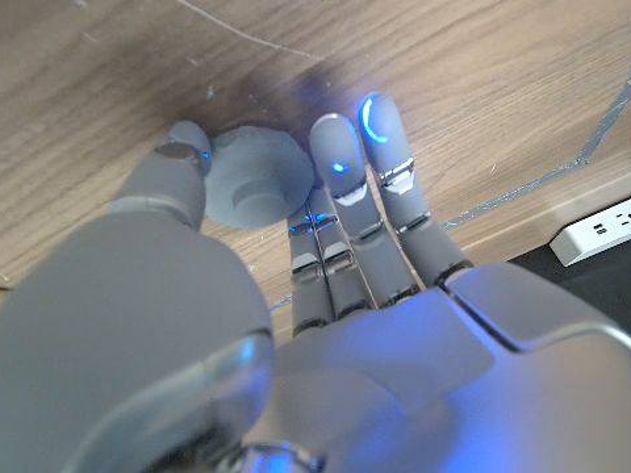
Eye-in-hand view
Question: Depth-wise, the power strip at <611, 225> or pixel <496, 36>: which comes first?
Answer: pixel <496, 36>

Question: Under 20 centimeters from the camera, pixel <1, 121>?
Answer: yes

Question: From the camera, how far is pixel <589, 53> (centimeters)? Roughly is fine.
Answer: 16

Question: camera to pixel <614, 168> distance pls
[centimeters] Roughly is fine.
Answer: 30

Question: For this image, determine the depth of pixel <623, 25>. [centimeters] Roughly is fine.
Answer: 15

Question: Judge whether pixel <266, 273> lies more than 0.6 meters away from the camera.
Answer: no

